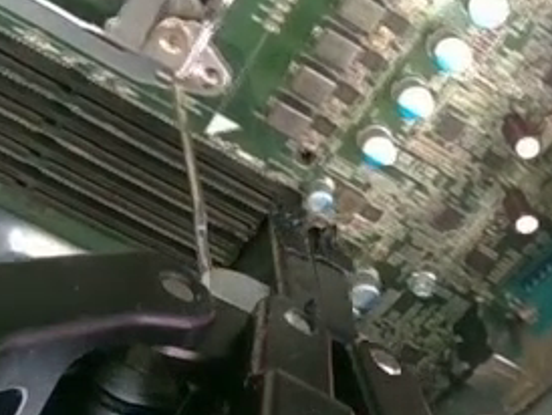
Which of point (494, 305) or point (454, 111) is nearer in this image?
point (454, 111)

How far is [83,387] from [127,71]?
114 mm

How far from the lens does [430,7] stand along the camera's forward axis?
19.4 cm

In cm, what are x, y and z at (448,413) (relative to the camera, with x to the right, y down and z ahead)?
(5.2, 6.3, 23.9)

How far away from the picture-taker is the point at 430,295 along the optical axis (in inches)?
9.18

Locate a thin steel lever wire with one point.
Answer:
(190, 160)

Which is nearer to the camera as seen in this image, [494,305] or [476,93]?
[476,93]

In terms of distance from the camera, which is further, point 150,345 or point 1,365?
point 150,345

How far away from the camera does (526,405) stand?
0.216 m

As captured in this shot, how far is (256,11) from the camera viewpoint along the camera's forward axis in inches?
7.66

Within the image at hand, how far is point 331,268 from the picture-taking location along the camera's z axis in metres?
0.149

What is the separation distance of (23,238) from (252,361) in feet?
0.439

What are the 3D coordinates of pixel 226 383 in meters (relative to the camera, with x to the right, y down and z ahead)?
(-0.007, 0.025, 0.109)

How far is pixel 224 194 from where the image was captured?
21.7 centimetres

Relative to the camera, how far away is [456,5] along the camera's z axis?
19.4 centimetres

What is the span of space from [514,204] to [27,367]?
0.154 m

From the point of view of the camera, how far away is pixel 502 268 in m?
0.229

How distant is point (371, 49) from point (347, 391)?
0.105 meters
